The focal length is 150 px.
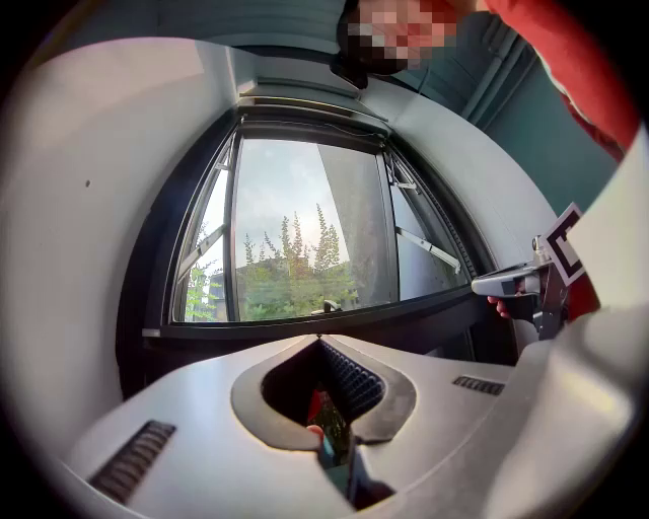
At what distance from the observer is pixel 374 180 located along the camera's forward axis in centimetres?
69.4

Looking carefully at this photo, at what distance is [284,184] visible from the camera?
564 mm

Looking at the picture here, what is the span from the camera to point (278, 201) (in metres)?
0.555

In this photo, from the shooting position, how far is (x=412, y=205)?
57.1cm

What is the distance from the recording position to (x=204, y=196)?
0.335m

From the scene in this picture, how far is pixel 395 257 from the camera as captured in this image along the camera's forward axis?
0.635m

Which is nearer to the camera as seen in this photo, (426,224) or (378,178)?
(426,224)

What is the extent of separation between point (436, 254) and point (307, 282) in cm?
47.6

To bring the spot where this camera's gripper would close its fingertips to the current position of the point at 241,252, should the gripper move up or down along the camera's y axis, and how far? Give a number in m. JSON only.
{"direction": "up", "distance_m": 0.075}

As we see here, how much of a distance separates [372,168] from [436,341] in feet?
2.525

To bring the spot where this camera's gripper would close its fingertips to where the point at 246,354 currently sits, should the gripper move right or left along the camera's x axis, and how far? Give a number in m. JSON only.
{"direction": "left", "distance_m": 0.048}

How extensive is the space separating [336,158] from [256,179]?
1.217 ft

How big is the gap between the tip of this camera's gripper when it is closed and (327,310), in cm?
44.9

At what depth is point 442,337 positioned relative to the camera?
0.231m

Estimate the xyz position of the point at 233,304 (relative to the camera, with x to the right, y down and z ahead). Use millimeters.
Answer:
(-307, 157, 476)

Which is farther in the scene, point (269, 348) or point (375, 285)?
point (375, 285)

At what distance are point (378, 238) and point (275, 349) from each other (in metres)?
0.684

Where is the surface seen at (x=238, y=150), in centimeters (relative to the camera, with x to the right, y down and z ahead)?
(-32.3, -41.7, 47.6)

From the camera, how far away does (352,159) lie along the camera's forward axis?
2.173 feet

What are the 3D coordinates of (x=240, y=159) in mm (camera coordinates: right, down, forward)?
(-327, -397, 509)

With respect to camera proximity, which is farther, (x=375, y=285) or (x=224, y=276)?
(x=375, y=285)

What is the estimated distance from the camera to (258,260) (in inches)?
20.78

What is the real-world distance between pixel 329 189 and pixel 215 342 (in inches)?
24.99

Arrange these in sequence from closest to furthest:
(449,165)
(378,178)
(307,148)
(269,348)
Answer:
(269,348), (449,165), (307,148), (378,178)

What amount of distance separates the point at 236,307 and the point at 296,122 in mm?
758

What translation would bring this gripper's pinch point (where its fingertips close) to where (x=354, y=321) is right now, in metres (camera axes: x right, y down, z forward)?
(0.034, 0.030, 0.085)

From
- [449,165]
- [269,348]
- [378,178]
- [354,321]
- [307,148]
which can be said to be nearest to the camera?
[269,348]
